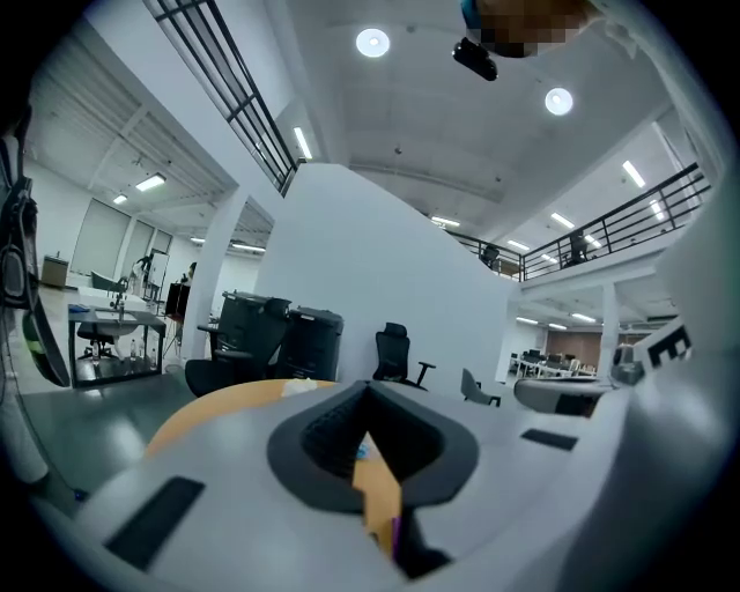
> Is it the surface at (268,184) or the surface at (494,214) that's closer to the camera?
the surface at (268,184)
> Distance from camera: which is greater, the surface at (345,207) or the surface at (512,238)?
the surface at (512,238)
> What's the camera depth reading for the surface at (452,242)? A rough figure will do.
around 244 cm
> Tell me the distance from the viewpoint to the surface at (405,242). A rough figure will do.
around 245 cm
